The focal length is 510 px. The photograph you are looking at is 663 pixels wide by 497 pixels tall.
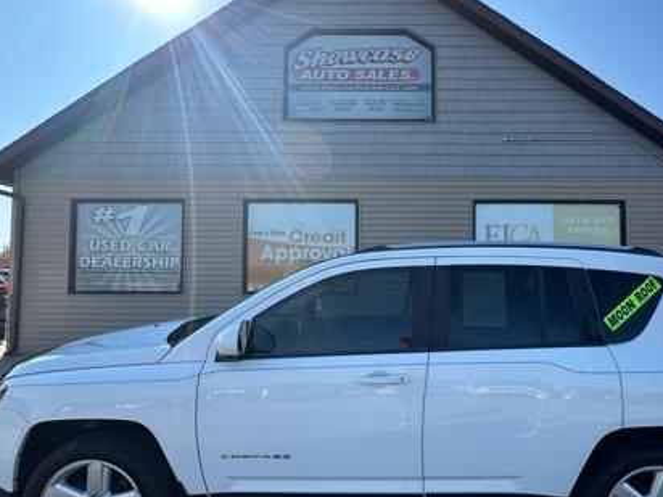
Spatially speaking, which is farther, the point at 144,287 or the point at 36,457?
the point at 144,287

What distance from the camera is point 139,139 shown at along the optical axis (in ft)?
29.6

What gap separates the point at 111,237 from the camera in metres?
8.95

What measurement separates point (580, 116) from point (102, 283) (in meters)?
8.30

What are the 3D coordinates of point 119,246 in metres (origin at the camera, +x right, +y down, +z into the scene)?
(-3.37, -0.01, 8.89)

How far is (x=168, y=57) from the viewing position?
29.5 ft

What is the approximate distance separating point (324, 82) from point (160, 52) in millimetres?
2675

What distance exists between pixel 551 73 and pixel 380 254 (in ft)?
22.9

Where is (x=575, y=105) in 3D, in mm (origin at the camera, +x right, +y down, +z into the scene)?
(4049, -2382, 8178)

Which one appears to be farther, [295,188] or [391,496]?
[295,188]

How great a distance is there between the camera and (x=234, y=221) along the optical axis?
8.61m

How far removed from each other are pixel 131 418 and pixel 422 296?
1656mm

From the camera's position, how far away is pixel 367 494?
2622mm

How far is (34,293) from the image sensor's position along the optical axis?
906 centimetres

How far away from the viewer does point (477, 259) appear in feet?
9.26

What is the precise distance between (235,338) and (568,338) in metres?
1.74

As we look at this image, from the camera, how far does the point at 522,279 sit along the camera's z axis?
9.02 ft

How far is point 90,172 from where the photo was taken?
9065 mm

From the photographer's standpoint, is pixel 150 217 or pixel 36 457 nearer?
pixel 36 457

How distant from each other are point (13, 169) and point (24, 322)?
8.18ft

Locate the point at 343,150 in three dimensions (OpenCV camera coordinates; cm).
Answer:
(23, -160, 853)
